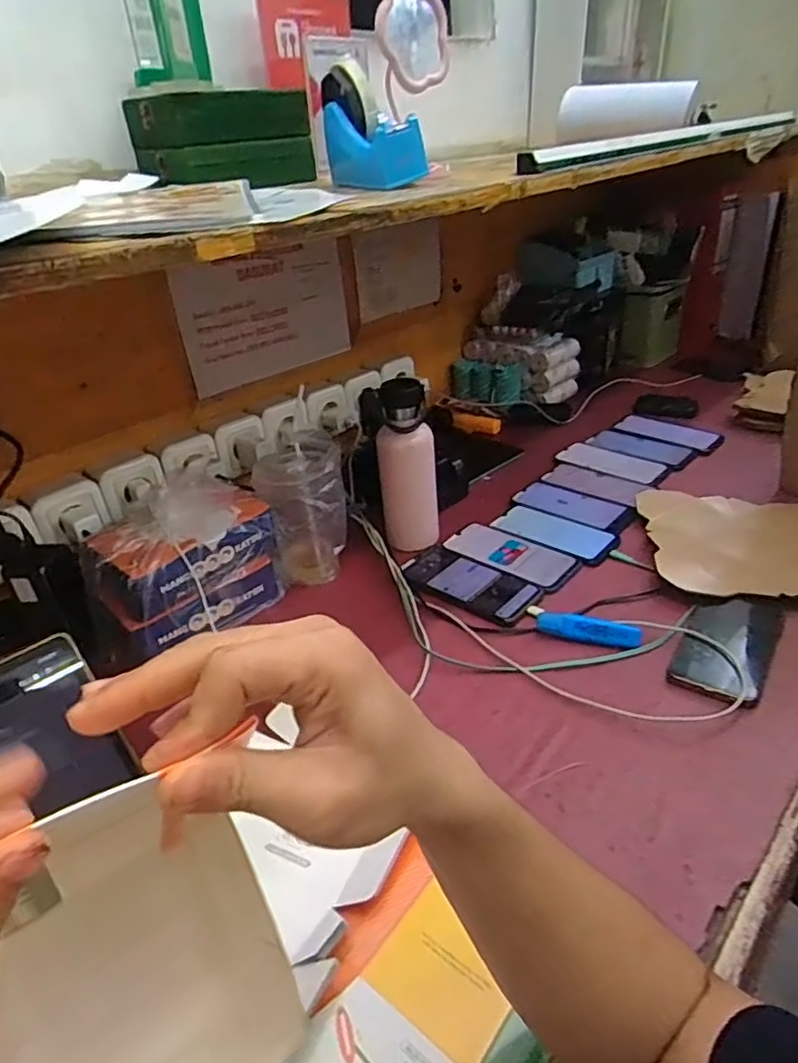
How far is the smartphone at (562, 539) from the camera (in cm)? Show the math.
Edges: (499, 517), (609, 553)
Physical span parallel to the image plane ≈ 15.3 cm
Apparent span = √((609 - 499)² + (553 - 517)²) = 116 px
Focal length ≈ 640 px
Distance = focal length × physical span / apparent span = 640 × 15.3 / 116 = 84.4 cm
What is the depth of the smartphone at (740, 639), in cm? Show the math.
Edges: (760, 601), (726, 702)
Physical span parallel to the image plane ≈ 10.5 cm
Apparent span = √((760 - 726)² + (702 - 601)²) = 107 px
Distance = focal length × physical span / apparent span = 640 × 10.5 / 107 = 62.8 cm
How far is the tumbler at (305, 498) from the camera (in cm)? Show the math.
Edges: (292, 432), (313, 585)
Physical span parallel to the image plane ≈ 18.8 cm
Apparent span = √((313 - 292)² + (585 - 432)²) = 154 px
Distance = focal length × physical span / apparent span = 640 × 18.8 / 154 = 78.1 cm
